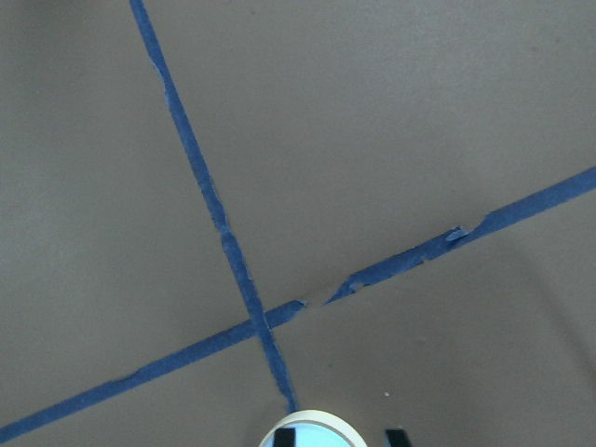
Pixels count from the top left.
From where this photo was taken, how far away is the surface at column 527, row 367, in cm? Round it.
21 centimeters
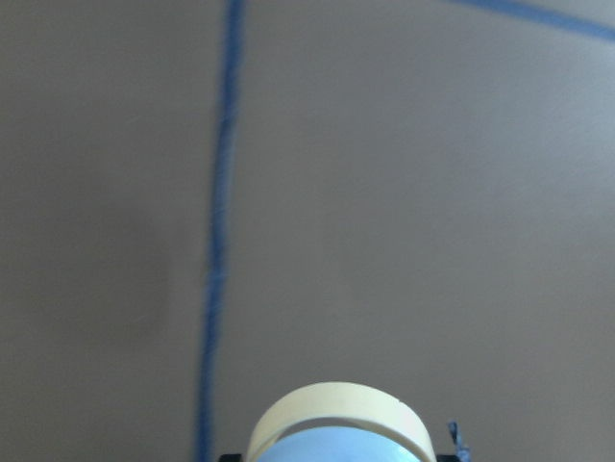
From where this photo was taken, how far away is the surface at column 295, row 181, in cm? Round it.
26 centimeters
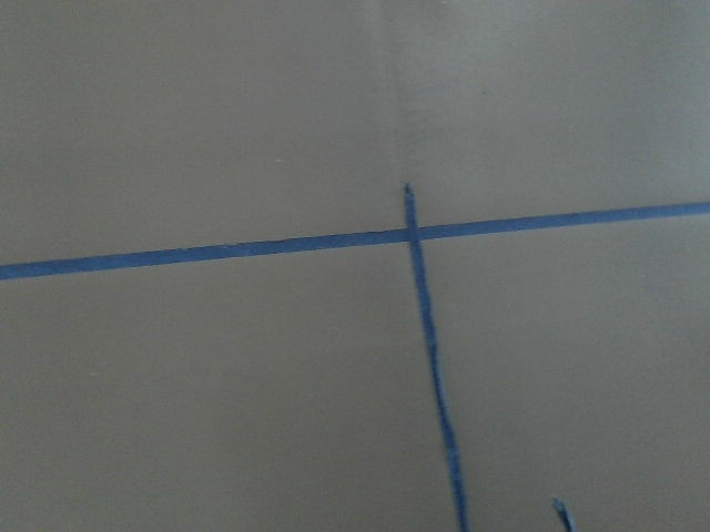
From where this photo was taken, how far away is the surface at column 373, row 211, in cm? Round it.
39 centimeters
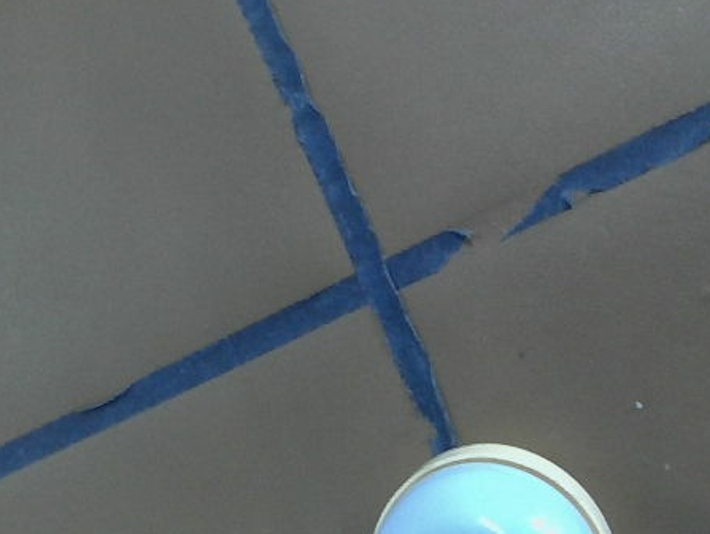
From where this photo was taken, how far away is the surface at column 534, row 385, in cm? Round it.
20 centimeters
